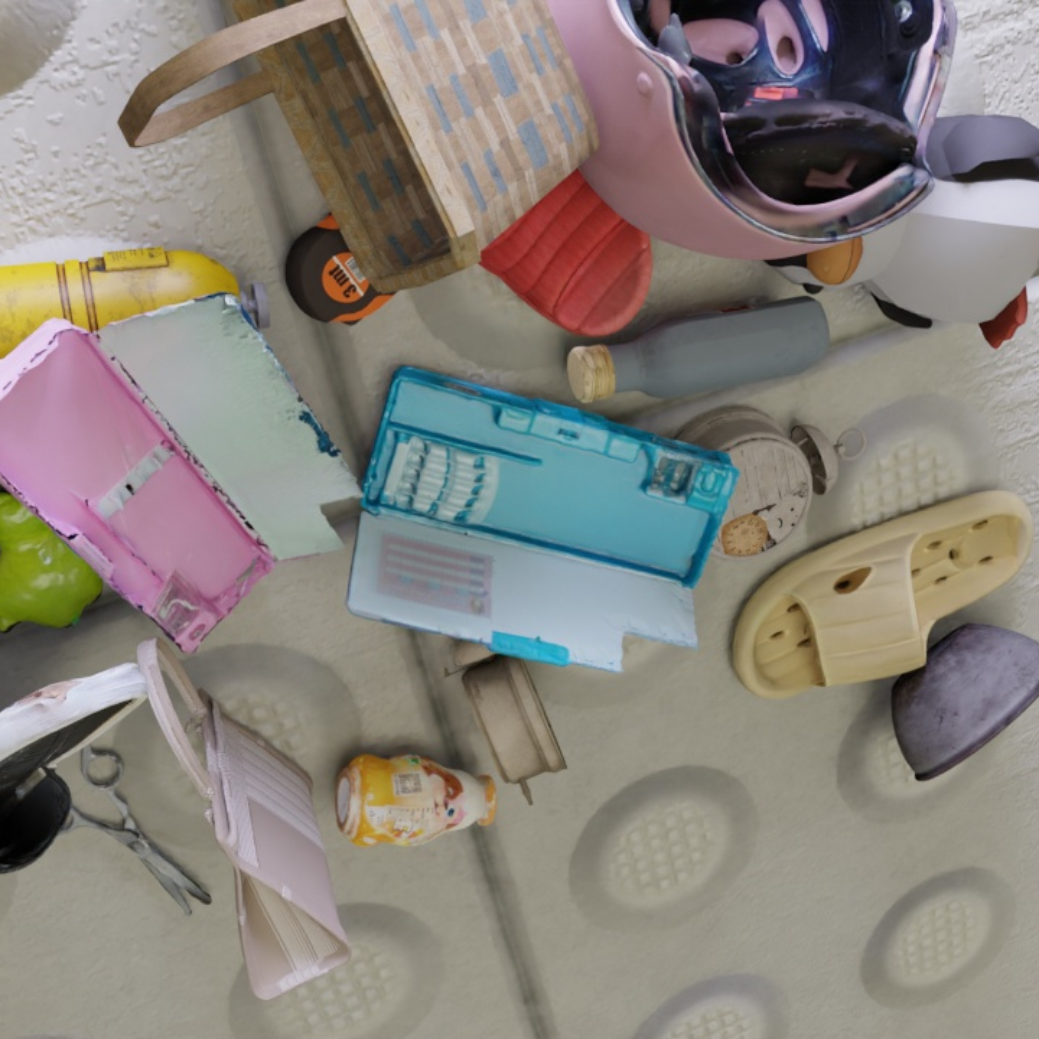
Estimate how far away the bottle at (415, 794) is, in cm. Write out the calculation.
Edges: (335, 800), (496, 800)
True size ≈ 11.2 cm
Size in pixels = 496 - 335 = 161 px
Focal length ≈ 1320 px
Distance from the camera = focal length · true size / size in pixels = 1320 · 11.2 / 161 = 91.8 cm
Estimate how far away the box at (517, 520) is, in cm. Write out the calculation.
Edges: (361, 486), (703, 572)
True size ≈ 22.2 cm
Size in pixels = √((703 - 361)² + (572 - 486)²) = 353 px
Distance from the camera = focal length · true size / size in pixels = 1320 · 22.2 / 353 = 83.0 cm
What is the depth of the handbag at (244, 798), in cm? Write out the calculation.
Edges: (160, 640), (285, 992)
True size ≈ 22.7 cm
Size in pixels = √((285 - 160)² + (992 - 640)²) = 374 px
Distance from the camera = focal length · true size / size in pixels = 1320 · 22.7 / 374 = 80.1 cm
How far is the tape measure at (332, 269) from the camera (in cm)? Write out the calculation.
Edges: (297, 237), (361, 320)
True size ≈ 6.1 cm
Size in pixels = √((361 - 297)² + (320 - 237)²) = 105 px
Distance from the camera = focal length · true size / size in pixels = 1320 · 6.1 / 105 = 76.7 cm
